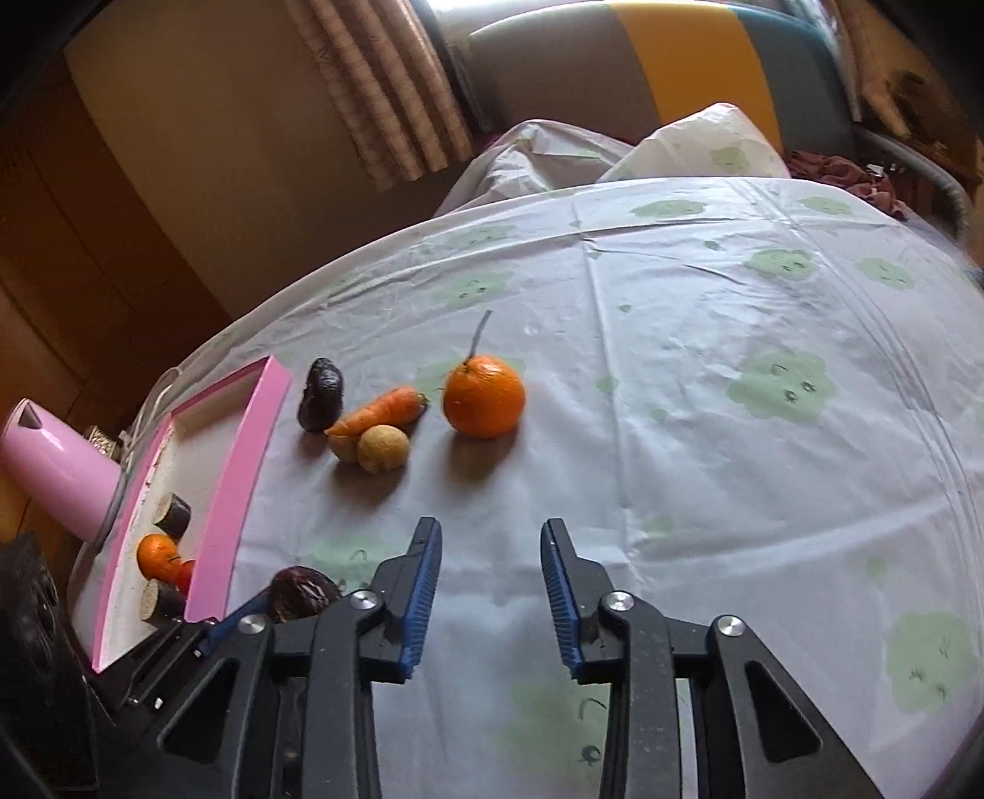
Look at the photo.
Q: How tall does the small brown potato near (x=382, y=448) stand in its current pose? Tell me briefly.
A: It's 2.1 cm tall.
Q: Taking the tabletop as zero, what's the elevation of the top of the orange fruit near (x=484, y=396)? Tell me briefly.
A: Its top is 3.1 cm up.
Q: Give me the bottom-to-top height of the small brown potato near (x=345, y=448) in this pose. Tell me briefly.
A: It stands 1.9 cm high.
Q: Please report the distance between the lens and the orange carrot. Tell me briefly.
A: Estimated at 20.2 cm.
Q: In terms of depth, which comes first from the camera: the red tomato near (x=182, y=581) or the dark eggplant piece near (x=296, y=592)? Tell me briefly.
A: It's the dark eggplant piece.
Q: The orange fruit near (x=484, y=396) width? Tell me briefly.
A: Close to 3.8 cm.
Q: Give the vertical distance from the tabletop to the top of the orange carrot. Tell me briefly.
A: Its top is 2.4 cm up.
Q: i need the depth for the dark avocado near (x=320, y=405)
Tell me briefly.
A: 22.3 cm, roughly.
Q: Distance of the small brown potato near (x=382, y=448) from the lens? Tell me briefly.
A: Looks like 18.3 cm.
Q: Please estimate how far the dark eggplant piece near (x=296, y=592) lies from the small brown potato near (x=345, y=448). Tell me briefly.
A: Around 8.4 cm.
